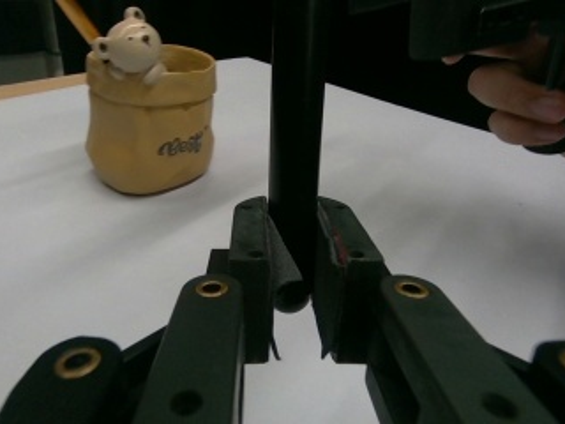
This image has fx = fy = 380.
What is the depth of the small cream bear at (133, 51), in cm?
20.2
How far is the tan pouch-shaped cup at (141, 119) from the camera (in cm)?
23.1
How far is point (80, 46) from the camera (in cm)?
159.0
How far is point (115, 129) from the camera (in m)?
0.225
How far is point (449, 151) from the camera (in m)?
0.379
